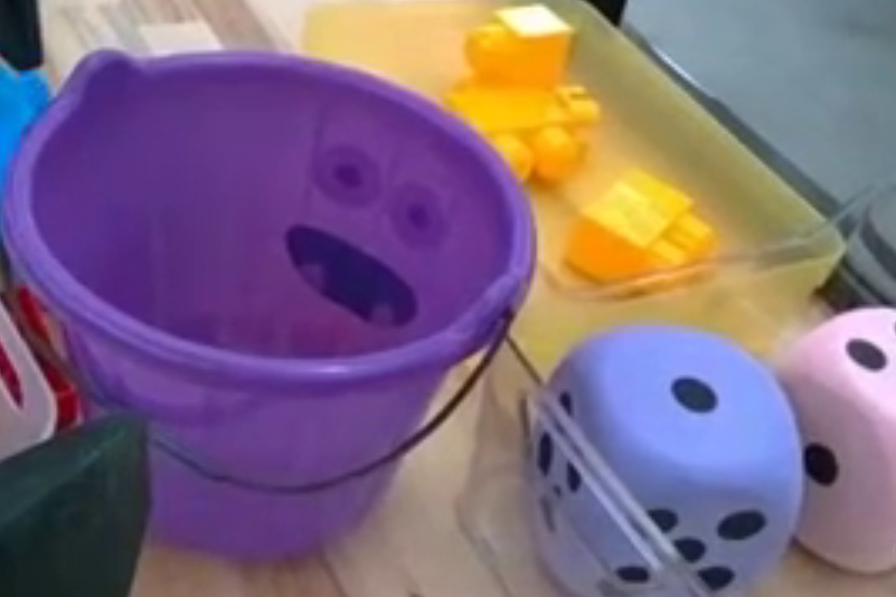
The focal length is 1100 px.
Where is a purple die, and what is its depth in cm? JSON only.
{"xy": [676, 407], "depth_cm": 38.4}
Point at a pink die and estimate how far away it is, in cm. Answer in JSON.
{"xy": [887, 384], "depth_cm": 42.1}
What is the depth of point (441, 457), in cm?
45.5
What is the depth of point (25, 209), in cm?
31.6
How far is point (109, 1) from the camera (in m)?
0.677
